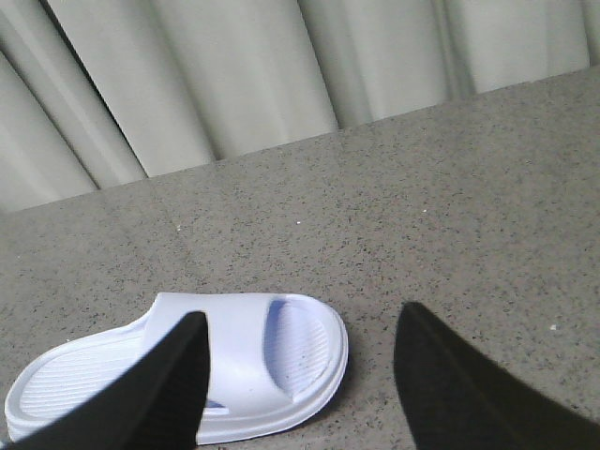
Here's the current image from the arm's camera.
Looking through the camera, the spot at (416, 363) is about 9.8 centimetres away.
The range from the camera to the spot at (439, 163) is 45.3 centimetres.
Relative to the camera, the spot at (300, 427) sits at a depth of 27.2 centimetres.
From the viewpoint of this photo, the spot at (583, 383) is 24.6 centimetres away.
